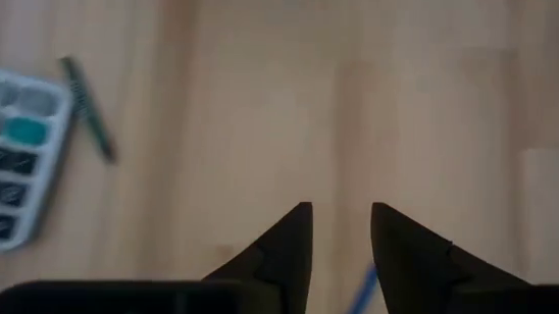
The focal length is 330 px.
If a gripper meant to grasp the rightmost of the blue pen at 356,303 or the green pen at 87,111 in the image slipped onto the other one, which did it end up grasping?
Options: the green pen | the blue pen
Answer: the green pen
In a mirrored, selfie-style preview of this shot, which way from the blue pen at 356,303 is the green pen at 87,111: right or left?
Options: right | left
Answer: right
